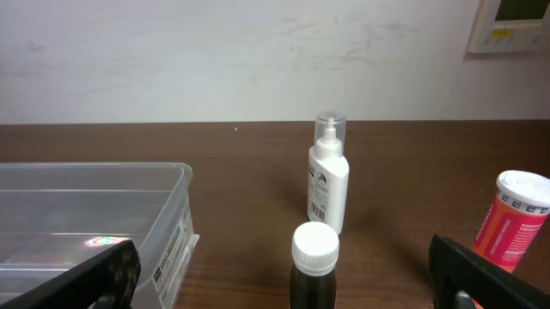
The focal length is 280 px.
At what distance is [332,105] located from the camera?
0.629m

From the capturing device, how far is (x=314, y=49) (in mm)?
574

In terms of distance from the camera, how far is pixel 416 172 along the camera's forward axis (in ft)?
1.441

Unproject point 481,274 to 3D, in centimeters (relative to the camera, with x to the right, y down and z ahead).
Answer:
(5.0, 2.9, 6.6)

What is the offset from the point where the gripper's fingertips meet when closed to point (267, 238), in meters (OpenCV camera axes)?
(-0.006, 0.065, 0.235)

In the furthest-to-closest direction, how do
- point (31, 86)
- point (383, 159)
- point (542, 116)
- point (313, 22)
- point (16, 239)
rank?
point (31, 86) → point (542, 116) → point (313, 22) → point (383, 159) → point (16, 239)

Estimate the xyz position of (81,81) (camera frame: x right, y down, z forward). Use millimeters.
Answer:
(-436, -165, 629)

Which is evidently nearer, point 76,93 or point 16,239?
point 16,239

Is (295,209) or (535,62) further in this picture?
(535,62)

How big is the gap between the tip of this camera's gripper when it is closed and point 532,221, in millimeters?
186

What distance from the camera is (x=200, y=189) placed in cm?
41.8

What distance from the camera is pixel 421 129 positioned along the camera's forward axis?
575 millimetres

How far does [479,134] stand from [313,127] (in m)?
0.327

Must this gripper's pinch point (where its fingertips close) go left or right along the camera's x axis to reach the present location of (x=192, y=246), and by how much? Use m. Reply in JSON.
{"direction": "left", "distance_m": 0.087}

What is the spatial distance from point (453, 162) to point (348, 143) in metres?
0.174

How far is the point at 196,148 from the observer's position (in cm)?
54.3

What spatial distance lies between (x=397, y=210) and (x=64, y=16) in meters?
0.718

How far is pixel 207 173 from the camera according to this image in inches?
17.85

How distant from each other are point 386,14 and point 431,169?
1.010 feet

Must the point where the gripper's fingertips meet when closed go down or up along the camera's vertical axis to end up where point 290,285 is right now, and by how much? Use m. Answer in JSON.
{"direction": "down", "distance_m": 0.057}

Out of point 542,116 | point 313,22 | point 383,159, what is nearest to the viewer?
point 383,159

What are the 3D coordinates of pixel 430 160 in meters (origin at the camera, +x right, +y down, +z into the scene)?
(0.266, 0.012, 0.466)

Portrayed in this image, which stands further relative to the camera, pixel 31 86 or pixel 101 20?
pixel 31 86

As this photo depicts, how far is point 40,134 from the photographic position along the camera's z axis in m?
0.627

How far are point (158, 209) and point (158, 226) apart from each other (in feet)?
0.349

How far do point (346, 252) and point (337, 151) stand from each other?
0.378 feet

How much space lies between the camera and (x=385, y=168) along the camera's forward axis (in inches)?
17.71
